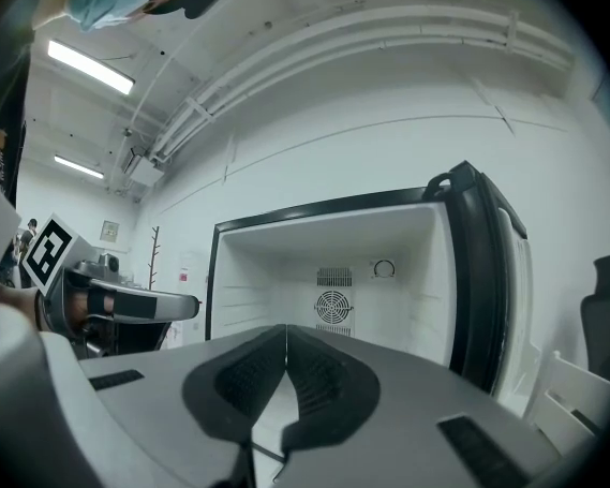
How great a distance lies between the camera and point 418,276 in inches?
9.83

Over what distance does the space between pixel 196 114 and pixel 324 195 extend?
1763 mm

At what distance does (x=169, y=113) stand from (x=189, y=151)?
74.7 centimetres

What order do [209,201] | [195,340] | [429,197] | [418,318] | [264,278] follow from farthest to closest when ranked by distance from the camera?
[209,201] → [195,340] → [264,278] → [418,318] → [429,197]

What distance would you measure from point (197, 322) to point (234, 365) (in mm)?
1376

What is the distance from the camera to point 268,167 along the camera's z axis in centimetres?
123.9

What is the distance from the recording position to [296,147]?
3.837ft

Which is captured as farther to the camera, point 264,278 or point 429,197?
point 264,278

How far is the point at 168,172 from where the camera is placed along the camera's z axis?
235.3 centimetres

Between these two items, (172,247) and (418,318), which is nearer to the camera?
(418,318)

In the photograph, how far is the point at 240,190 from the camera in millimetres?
1323

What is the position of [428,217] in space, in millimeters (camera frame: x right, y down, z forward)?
(157, -33, 181)

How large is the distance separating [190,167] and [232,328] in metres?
2.586

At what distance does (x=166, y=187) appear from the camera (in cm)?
224.1

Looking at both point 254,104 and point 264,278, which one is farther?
point 254,104

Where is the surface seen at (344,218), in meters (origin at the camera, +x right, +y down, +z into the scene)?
(0.053, -0.034, 0.214)

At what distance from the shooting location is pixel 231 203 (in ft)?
4.409

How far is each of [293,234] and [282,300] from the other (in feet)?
0.804

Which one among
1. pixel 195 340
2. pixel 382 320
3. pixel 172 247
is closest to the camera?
pixel 382 320

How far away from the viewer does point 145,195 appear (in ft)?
9.666

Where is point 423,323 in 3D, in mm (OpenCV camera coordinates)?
(185, 120, 208)

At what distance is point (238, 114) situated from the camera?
5.493 ft

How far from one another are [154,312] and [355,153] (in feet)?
3.873
